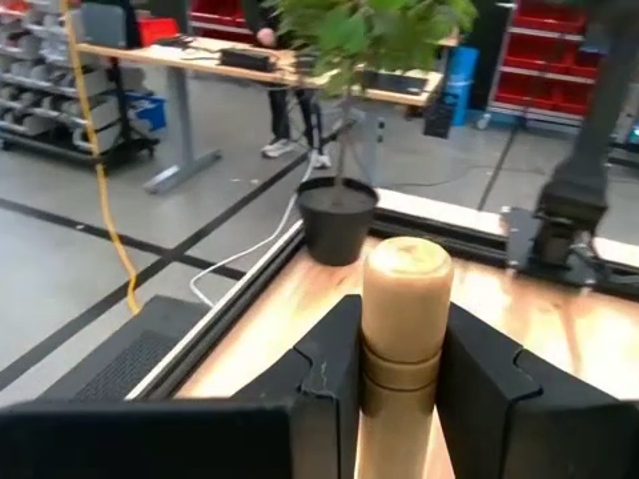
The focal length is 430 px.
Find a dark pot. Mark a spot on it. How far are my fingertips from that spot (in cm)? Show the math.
Where the fingertips would meet: at (396, 318), depth ~ 11.0 cm
Dark pot: at (336, 217), depth ~ 57.2 cm
Forward = object depth - fingertip depth = 57.2 - 11.0 = 46.2 cm
Right of the fingertips ~ -3.7 cm
Down from the fingertips ~ -5.3 cm
Total distance = sqrt(forward**2 + right**2 + down**2) = sqrt(46.2**2 + (-3.7)**2 + (-5.3)**2) = 46.6 cm
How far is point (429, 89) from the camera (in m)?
2.023
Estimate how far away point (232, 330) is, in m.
0.501
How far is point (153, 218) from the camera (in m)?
2.292
